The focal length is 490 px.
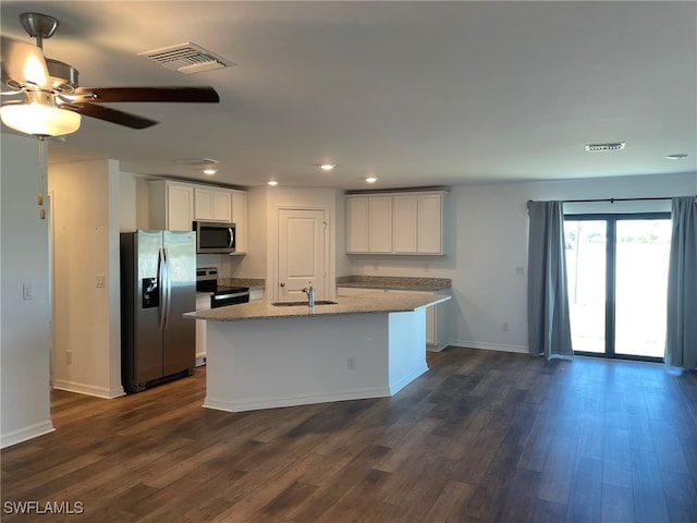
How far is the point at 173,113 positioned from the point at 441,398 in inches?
134

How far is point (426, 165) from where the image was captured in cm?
507

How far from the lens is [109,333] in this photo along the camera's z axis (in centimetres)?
480

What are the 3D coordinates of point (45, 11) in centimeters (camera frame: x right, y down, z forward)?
(-107, -88, 173)

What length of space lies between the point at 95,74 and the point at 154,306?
311cm

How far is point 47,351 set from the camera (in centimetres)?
394

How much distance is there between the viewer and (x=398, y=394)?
189 inches

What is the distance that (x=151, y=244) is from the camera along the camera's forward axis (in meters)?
5.03

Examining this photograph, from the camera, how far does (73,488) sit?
9.77 feet

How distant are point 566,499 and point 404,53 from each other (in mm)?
2590

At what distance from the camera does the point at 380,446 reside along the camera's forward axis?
361cm

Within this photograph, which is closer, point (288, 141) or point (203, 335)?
point (288, 141)

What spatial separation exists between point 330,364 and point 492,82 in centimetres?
299

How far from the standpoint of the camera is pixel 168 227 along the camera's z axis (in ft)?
18.8

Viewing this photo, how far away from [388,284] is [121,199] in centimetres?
375

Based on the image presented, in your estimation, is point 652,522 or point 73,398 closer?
point 652,522

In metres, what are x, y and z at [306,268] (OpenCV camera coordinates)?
(-0.60, 0.10, 7.10)

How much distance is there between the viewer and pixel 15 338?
3721 mm

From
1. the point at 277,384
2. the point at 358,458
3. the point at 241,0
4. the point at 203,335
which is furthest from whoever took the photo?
the point at 203,335

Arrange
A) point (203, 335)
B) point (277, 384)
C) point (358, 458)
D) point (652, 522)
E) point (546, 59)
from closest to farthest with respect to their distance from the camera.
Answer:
1. point (546, 59)
2. point (652, 522)
3. point (358, 458)
4. point (277, 384)
5. point (203, 335)

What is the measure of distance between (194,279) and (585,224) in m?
4.92

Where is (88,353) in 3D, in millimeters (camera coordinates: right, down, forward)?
(-2586, 916, 4910)

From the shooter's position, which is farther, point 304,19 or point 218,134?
point 218,134
